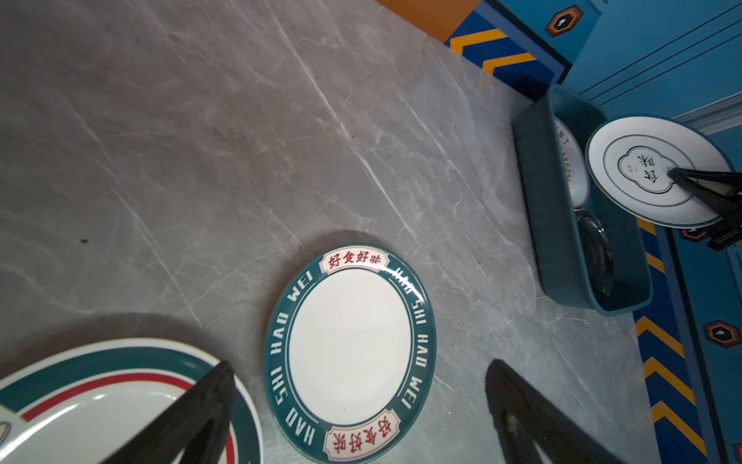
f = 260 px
Dragging the dark teal plastic bin located at (560, 256) to the right in the image: toward the centre or away from the centre?
a. away from the centre b. toward the centre
=> a. away from the centre
Someone sees this photo directly on a screen. Which half, right or left, should they look at to find the part of the dark teal plastic bin located at (560, 256)?
a. left b. right
=> b. right
